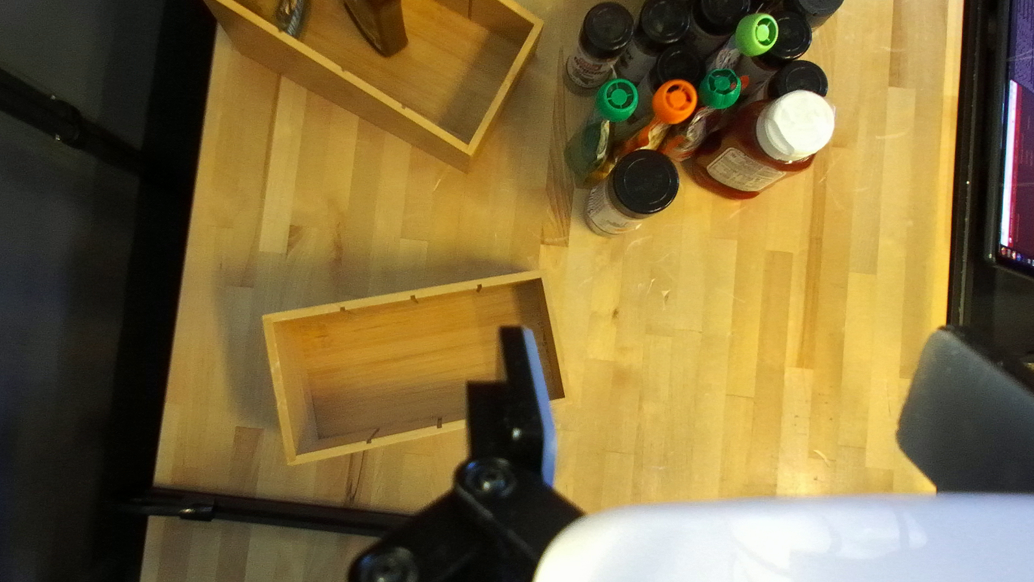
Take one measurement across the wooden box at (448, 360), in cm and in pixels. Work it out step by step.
Physical size ≈ 26.2 cm
Edges: (274, 390), (554, 342)
Size in the image = sqrt((554 - 274)^2 + (390 - 342)^2) = 284 px
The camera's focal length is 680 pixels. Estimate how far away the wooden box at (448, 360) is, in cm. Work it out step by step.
Depth = focal length * physical size / size in the image = 680 * 26.2 / 284 = 62.7 cm
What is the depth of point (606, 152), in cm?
59.3
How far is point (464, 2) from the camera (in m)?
0.664
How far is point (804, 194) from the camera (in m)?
0.689
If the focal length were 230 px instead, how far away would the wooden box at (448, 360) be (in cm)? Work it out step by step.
Depth = focal length * physical size / size in the image = 230 * 26.2 / 284 = 21.2 cm
